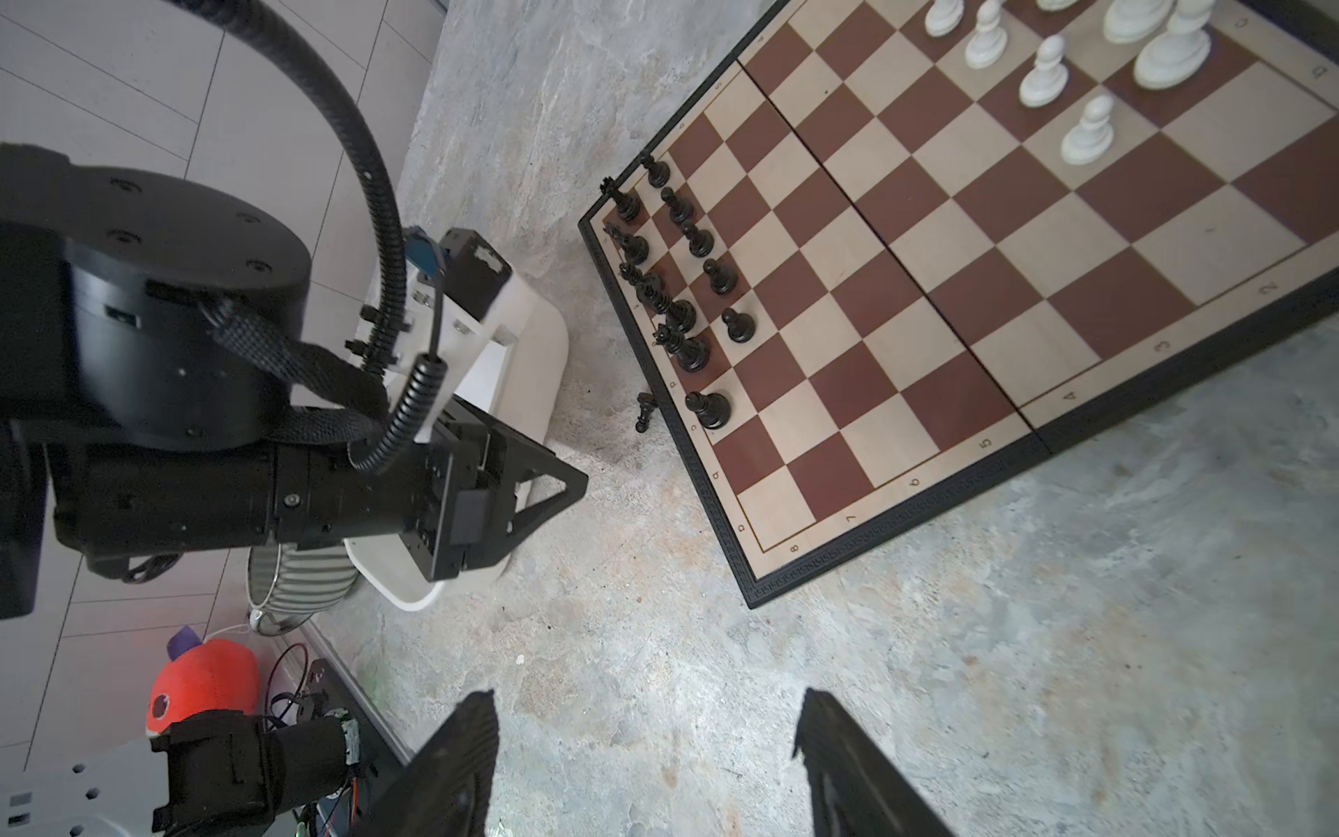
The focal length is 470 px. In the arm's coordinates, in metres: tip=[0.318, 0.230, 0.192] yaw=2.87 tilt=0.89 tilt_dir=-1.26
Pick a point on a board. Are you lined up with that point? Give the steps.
Board: at (893, 433)
Where the gripper would land, going straight down: (835, 631)
Gap right in the image ~ 0.039 m
Gap up in the image ~ 0.087 m
Image right, in the arm's axes = (cos(yaw), sin(yaw)) = (cos(2.87), sin(2.87)) = (-0.963, 0.268)
Image up, in the arm's axes = (-sin(yaw), cos(yaw)) = (-0.268, -0.963)
Move = gap right * image right + gap up * image up = 0.039 * (-0.963, 0.268) + 0.087 * (-0.268, -0.963) = (-0.061, -0.073) m
Goal = tip + move = (0.318, 0.230) + (-0.061, -0.073) = (0.257, 0.157) m
Length of the move = sqrt((-0.061)**2 + (-0.073)**2) = 0.095 m
Lined up (within 0.02 m)? 0.095 >= 0.02, so no
